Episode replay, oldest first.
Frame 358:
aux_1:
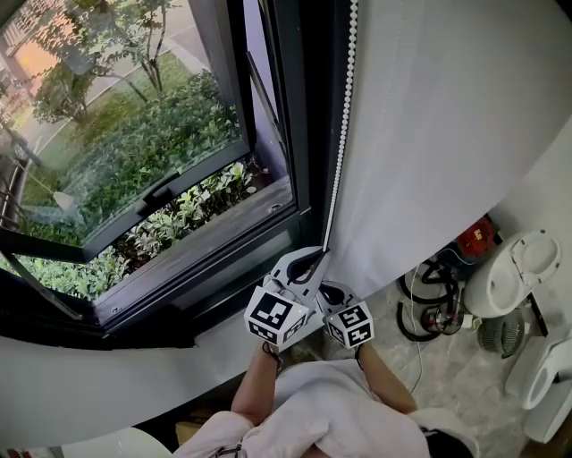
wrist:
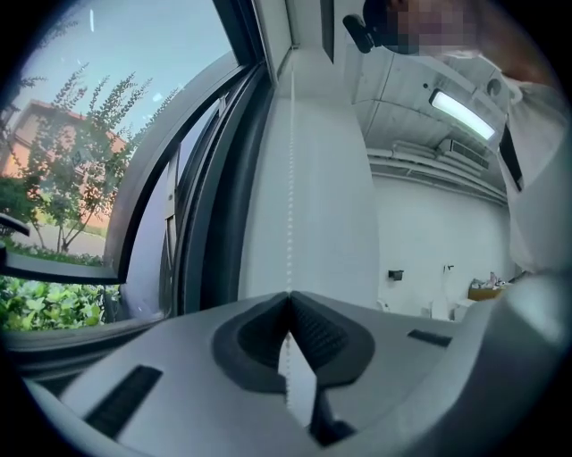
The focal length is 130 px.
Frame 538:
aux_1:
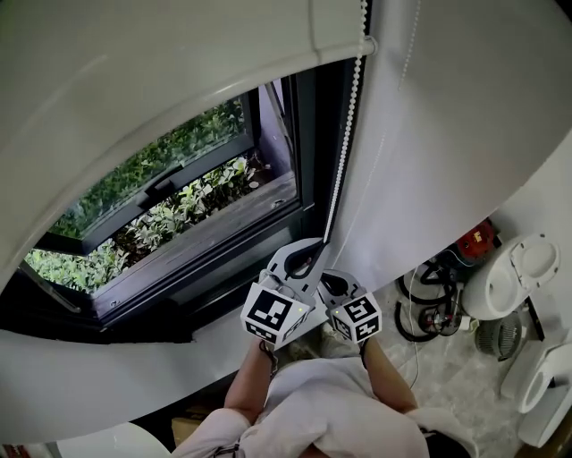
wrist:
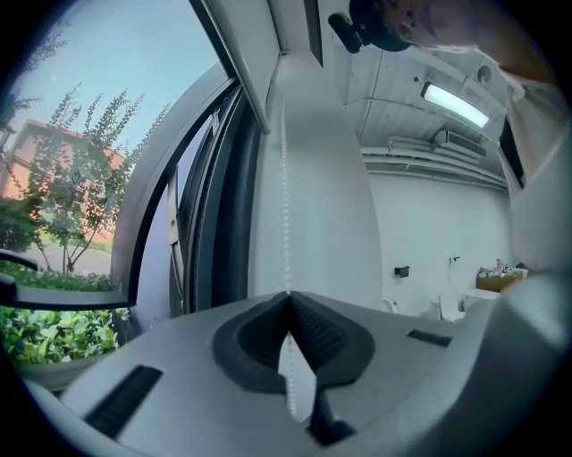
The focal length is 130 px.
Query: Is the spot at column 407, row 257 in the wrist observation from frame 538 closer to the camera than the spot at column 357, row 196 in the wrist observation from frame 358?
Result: no
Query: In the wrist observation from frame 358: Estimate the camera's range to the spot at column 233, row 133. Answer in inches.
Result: 8.8
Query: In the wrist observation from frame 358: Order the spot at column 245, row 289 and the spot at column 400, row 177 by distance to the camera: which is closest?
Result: spot at column 245, row 289
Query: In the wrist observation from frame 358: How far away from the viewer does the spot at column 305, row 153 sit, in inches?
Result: 10.0
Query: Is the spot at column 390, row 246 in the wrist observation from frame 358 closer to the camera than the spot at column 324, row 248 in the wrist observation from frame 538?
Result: no
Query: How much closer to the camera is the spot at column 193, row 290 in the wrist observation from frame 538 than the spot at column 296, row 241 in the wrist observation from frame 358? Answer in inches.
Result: 2.6
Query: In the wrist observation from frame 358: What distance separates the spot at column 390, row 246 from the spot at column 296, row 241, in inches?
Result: 79.5
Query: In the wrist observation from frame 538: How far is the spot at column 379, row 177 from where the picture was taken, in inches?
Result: 72.5
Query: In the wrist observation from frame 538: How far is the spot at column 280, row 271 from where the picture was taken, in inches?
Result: 8.7
